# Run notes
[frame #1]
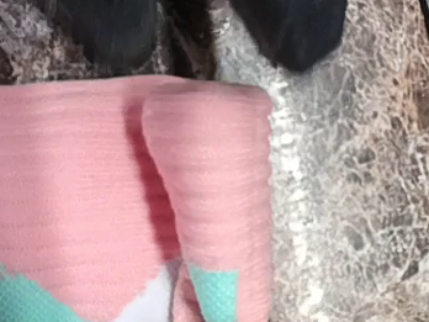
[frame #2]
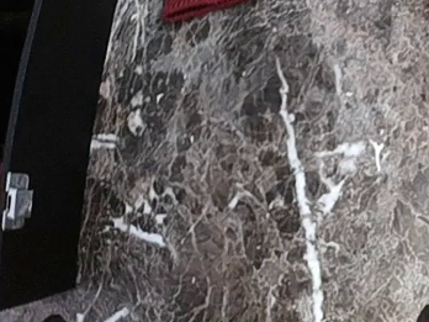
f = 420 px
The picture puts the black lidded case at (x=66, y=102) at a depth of 9.8 in.
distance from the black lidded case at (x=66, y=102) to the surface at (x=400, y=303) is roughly 9.0 in
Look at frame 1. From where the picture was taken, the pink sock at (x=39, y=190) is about 3.5 in away.
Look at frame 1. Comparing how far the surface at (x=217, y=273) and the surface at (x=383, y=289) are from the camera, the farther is the surface at (x=383, y=289).
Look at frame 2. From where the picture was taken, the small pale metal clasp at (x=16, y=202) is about 8.3 in away.
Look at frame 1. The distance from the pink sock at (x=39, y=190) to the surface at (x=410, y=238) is 3.9 in.
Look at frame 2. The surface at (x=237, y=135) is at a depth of 9.8 in.
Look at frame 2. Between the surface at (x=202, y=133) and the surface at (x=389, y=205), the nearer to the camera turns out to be the surface at (x=389, y=205).
